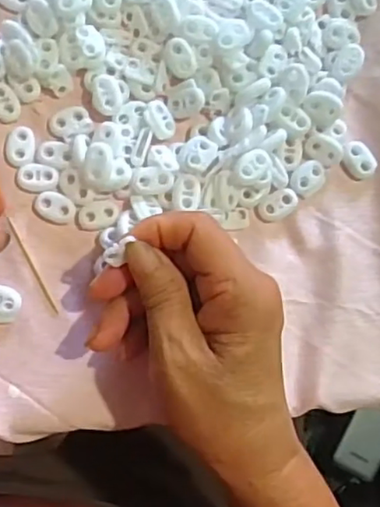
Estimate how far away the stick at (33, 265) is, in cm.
33.0
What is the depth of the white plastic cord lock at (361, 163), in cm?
34.9
